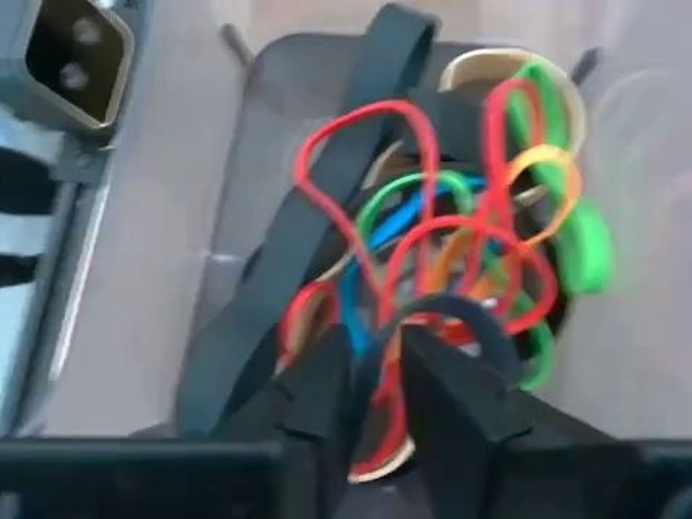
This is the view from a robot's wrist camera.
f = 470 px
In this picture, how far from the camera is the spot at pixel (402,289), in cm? 12.8 cm
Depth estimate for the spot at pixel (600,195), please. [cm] 16.0 cm
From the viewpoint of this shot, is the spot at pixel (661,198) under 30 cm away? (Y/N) Y
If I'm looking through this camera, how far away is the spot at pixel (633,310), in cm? 15.2 cm
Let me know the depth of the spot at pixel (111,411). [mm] 164 mm
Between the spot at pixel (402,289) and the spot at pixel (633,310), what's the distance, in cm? 8.1 cm
